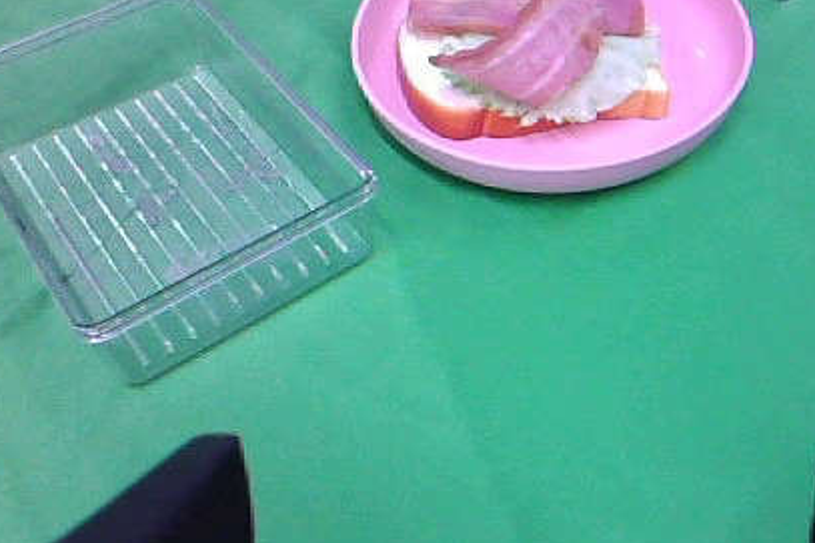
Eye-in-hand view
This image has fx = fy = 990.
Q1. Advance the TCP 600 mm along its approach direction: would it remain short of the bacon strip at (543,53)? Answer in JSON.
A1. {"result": false}

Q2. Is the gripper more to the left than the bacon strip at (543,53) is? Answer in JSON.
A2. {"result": true}

